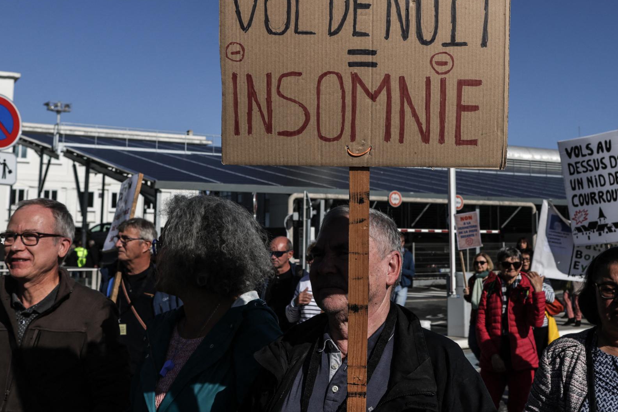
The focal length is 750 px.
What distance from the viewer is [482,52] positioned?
2.05 m

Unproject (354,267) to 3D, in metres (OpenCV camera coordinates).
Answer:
(0.12, 0.16, 1.95)

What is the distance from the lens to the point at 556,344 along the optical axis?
279 cm

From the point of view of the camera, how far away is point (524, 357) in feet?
19.5

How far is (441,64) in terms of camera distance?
2058mm

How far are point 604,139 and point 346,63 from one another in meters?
6.16

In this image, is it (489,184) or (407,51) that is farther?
(489,184)

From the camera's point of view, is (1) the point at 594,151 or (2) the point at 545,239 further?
(2) the point at 545,239

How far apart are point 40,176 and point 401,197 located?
13.5 meters

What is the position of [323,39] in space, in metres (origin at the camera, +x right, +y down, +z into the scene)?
(0.04, -0.47, 2.08)

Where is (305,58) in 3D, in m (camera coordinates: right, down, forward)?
(-0.01, -0.41, 2.09)

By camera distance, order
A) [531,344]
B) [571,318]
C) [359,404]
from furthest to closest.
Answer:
1. [571,318]
2. [531,344]
3. [359,404]

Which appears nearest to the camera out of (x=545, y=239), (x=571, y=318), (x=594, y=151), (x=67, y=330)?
(x=67, y=330)

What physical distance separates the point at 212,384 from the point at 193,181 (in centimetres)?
1553

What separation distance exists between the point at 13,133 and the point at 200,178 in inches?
437

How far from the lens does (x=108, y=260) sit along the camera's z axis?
7.66 meters

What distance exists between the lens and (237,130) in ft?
7.04

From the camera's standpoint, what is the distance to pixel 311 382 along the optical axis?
7.30 feet

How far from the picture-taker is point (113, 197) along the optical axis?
51.3 meters

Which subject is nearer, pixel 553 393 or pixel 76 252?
pixel 553 393

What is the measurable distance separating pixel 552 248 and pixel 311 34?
8.47 metres

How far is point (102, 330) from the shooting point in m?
3.23

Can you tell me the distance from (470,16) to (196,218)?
1315 mm
